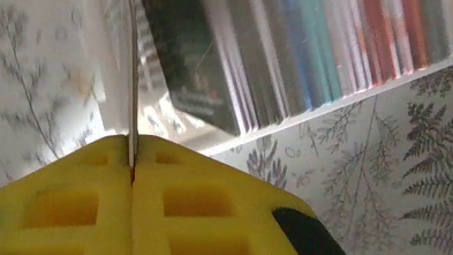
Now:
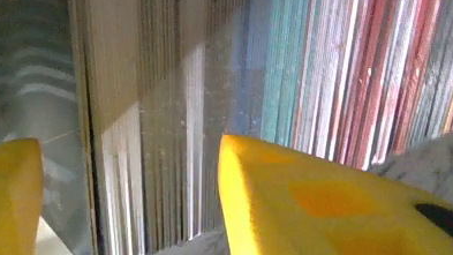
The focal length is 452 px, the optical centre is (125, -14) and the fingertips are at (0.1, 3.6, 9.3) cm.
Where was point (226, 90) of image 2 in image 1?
[280, 22]
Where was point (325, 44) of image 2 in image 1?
out of view
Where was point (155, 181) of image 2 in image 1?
[254, 77]
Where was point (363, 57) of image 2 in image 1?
out of view
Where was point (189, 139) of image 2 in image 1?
[266, 50]
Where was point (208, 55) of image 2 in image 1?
[264, 3]
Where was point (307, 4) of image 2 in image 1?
out of view
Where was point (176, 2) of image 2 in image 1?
out of view
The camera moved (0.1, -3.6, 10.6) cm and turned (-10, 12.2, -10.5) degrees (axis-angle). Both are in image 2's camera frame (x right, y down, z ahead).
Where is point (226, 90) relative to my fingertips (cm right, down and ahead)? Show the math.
Same point in image 1: (280, 22)
Lens distortion: small
Without the rotation = (280, 22) rotated by (10, -12.2, 10.5) degrees = (177, -39)
Disparity in y = -39 - 90 = -129 px
Pixels from centre = -39 - (-14) = -25 px
Depth = (focal length * move down - pixels from centre * move ahead) / disparity = (452 * (-3.6) - (-25) * 10.6) / (-129) = (-1627.2 - (-265)) / (-129) = -1362.2 / (-129) = 10.6 cm
Right of the camera = (x - centre x) * depth / focal length = (226 - 125) * 10.6 / 452 = 2.4 cm
Down from the camera = (y - centre y) * depth / focal length = (90 - (-14)) * 10.6 / 452 = 2.4 cm
Offset = (right, down, depth) - fingertips = (2.4, 2.4, 10.6) - (0.1, 3.6, 9.3) = (2.3, -1.2, 1.3) cm
Between the fingers? no
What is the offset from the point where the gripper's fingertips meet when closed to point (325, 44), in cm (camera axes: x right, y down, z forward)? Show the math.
Same point in image 1: out of view, so can't triangulate
Estimated depth: about 11.5 cm
Right of the camera = (x - centre x) * depth / focal length = (325 - 125) * 11.5 / 452 = 5.1 cm
Down from the camera = (y - centre y) * depth / focal length = (44 - (-14)) * 11.5 / 452 = 1.5 cm
Offset = (right, down, depth) - fingertips = (5.1, 1.5, 11.5) - (0.1, 3.6, 9.3) = (5.0, -2.1, 2.2) cm
Between the fingers? no
